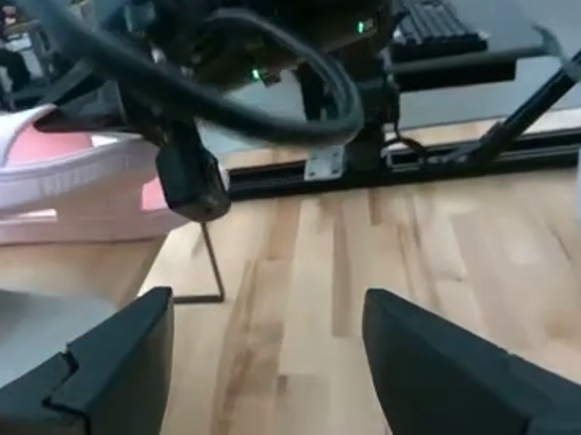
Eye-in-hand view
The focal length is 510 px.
**Question:** Compared with the point at [404, 141], is the point at [292, 356] farther from the camera? Reply YES or NO.
**Answer:** NO.

**Question:** Given the point at [293, 296] and the point at [220, 386], return the one farther from the camera.
**Answer:** The point at [293, 296].

**Question:** If I drew a straight line from the point at [404, 283] to the point at [404, 141], how long would it be, in millimeters?
**Answer:** 246 millimeters.

**Question:** What's the distance to the point at [273, 177] from the camera position, in millimeters?
**Answer:** 746 millimeters.

